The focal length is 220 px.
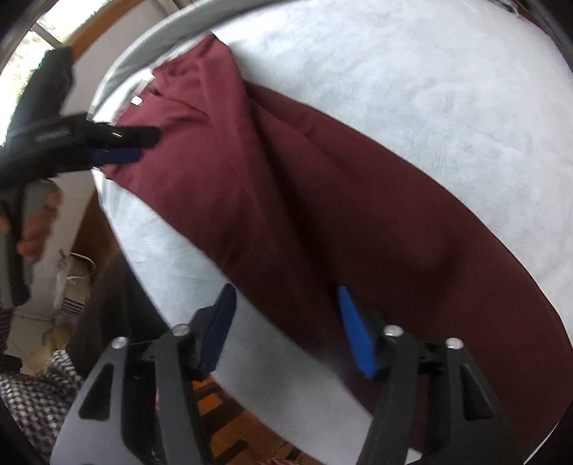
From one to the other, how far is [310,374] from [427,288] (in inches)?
4.03

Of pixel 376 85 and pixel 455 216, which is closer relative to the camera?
pixel 455 216

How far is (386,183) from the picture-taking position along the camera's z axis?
0.500ft

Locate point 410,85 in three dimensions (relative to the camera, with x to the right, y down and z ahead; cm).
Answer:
(13.3, -15.9, 17.1)

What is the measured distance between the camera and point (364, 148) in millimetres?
166

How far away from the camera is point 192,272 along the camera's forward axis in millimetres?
199

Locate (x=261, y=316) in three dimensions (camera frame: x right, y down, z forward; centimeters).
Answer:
(-2.0, 6.5, 16.3)

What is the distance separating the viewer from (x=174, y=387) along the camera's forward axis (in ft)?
0.148

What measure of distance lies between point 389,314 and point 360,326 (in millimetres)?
61

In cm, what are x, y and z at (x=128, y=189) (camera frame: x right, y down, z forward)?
(-24.0, -6.6, 27.1)

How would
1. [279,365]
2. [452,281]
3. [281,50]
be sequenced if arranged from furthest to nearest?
[281,50] → [279,365] → [452,281]

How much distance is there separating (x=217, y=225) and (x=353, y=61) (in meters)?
0.252

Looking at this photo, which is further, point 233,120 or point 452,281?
point 233,120

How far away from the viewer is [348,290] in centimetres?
10.7

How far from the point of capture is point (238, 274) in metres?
0.175

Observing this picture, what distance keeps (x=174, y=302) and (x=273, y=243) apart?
0.129 meters

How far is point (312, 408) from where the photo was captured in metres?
0.129

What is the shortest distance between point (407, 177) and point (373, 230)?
5.4cm

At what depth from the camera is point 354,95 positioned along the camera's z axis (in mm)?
187

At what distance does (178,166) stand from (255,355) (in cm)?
21.3

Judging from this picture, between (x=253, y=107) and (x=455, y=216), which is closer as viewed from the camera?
(x=455, y=216)

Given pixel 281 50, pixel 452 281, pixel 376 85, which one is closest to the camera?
pixel 452 281

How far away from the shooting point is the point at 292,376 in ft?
0.466
